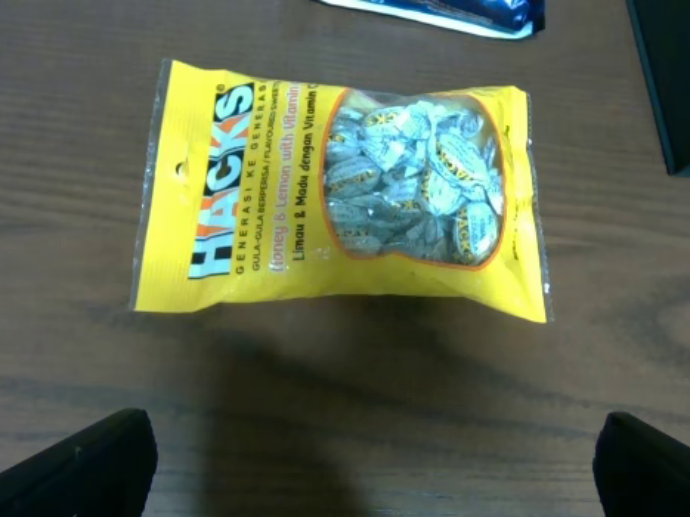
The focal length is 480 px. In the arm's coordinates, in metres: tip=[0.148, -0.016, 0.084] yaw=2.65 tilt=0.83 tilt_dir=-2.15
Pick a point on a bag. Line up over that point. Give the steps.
Bag: pixel (330, 191)
Where the gripper would land: (345, 443)
Offset right in the image: about -0.009 m
Offset up in the image: about 0.091 m
Image right, in the arm's axes = (cos(yaw), sin(yaw)) = (cos(2.65), sin(2.65)) = (-0.882, 0.472)
Image up, in the arm's axes = (-sin(yaw), cos(yaw)) = (-0.472, -0.882)
Move = offset right * image right + offset up * image up = -0.009 * (-0.882, 0.472) + 0.091 * (-0.472, -0.882) = (-0.035, -0.085) m
Goal = tip + move = (0.148, -0.016) + (-0.035, -0.085) = (0.113, -0.101) m
Length of the move = sqrt((-0.035)^2 + (-0.085)^2) = 0.092 m
Lined up already (within 0.02 m)? 0.092 >= 0.02, so no
